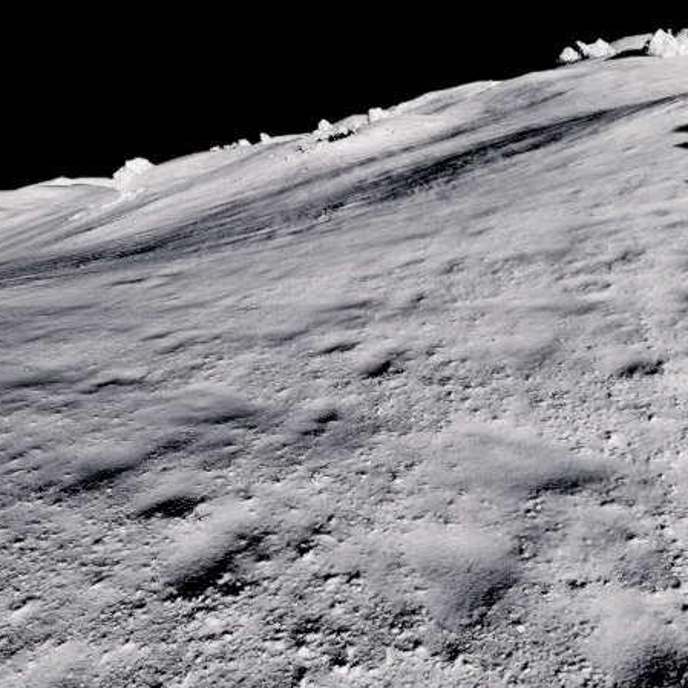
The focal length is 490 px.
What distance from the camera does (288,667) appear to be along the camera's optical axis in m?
3.15

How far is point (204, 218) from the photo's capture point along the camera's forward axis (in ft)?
106

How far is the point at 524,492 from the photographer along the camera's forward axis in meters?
4.73

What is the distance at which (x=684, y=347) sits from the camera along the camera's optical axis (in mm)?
6719

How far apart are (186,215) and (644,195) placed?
30948mm

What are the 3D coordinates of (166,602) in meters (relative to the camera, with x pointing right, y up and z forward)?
(-1.41, -2.06, 3.63)

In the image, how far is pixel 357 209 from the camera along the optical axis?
18.9 m

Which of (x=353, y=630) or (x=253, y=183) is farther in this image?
(x=253, y=183)

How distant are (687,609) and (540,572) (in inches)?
37.1

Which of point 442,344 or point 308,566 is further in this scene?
point 442,344

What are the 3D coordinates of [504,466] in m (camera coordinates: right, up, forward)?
(1.65, -1.28, 5.13)

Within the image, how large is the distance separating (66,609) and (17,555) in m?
0.96

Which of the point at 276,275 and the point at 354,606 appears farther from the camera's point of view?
the point at 276,275

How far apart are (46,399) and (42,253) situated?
3546 centimetres

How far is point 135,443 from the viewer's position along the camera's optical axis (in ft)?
19.5

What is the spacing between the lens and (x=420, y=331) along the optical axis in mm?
8275

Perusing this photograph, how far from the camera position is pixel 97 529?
174 inches

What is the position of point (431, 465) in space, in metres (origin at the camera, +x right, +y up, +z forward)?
(0.92, -1.30, 5.21)

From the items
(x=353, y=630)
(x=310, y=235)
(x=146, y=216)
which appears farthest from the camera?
(x=146, y=216)

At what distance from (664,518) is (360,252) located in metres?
9.69

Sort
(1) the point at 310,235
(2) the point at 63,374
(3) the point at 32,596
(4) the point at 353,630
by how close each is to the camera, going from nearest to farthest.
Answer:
1. (4) the point at 353,630
2. (3) the point at 32,596
3. (2) the point at 63,374
4. (1) the point at 310,235

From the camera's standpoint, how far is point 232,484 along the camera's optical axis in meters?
4.99

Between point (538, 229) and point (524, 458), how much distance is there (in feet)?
26.4
